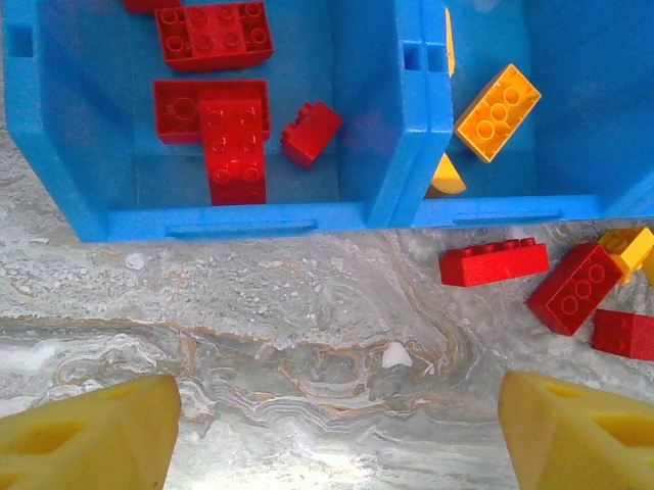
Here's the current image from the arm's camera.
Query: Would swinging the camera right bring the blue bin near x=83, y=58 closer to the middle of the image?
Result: No.
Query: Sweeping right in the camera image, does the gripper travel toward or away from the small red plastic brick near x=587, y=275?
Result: Toward.
